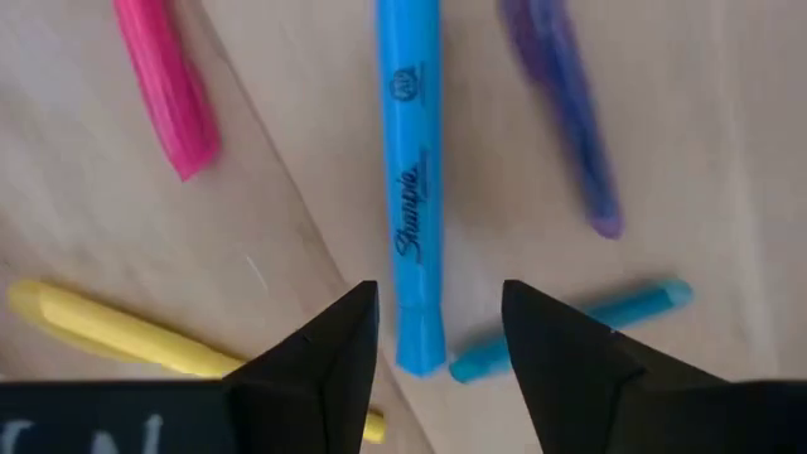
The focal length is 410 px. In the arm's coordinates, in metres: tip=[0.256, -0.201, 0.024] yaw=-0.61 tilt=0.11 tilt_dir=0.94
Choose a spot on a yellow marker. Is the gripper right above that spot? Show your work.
Yellow marker: at (85, 323)
Spot straight below the gripper: (439, 276)
Error right in the picture ~ -0.122 m
Error up in the picture ~ -0.019 m
Picture right, in the arm's axes = (cos(yaw), sin(yaw)) = (cos(-0.61), sin(-0.61)) = (0.820, -0.573)
Picture up, in the arm's axes = (-sin(yaw), cos(yaw)) = (0.573, 0.820)
Move = error right * picture right + error up * picture up = -0.122 * (0.820, -0.573) + (-0.019) * (0.573, 0.820) = (-0.111, 0.054) m
Goal = tip + move = (0.256, -0.201) + (-0.111, 0.054) = (0.145, -0.147) m
Length of the move = sqrt((-0.111)**2 + 0.054**2) = 0.123 m
Lined up (within 0.02 m)? 0.123 >= 0.02, so no
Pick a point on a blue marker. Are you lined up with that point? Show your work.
Blue marker: at (419, 322)
Spot straight below the gripper: (439, 276)
Error right in the picture ~ -0.006 m
Error up in the picture ~ -0.016 m
Picture right, in the arm's axes = (cos(yaw), sin(yaw)) = (cos(-0.61), sin(-0.61)) = (0.820, -0.573)
Picture up, in the arm's axes = (-sin(yaw), cos(yaw)) = (0.573, 0.820)
Move = error right * picture right + error up * picture up = -0.006 * (0.820, -0.573) + (-0.016) * (0.573, 0.820) = (-0.014, -0.010) m
Goal = tip + move = (0.256, -0.201) + (-0.014, -0.010) = (0.242, -0.211) m
Length of the move = sqrt((-0.014)**2 + (-0.010)**2) = 0.017 m
Lined up (within 0.02 m)? 0.017 < 0.02, so yes
